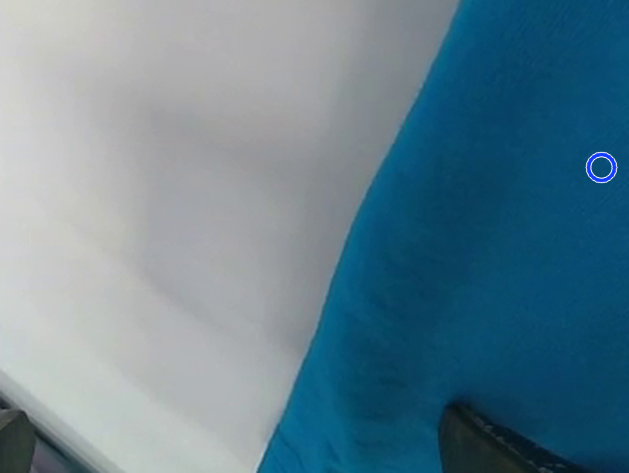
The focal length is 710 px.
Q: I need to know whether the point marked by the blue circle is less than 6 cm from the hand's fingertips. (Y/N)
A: N.
